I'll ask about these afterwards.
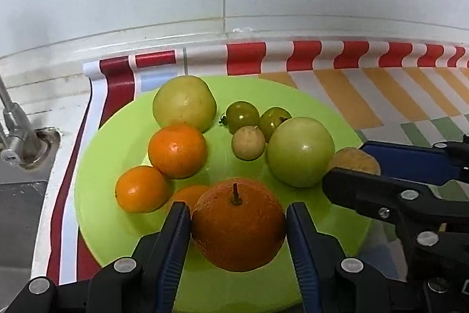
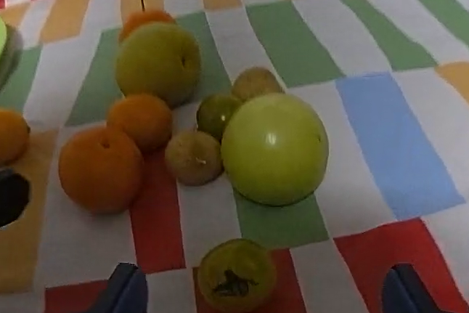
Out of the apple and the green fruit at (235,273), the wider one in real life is the apple.
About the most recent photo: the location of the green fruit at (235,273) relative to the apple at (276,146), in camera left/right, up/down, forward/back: 15 millimeters left, 45 millimeters down and 30 millimeters back
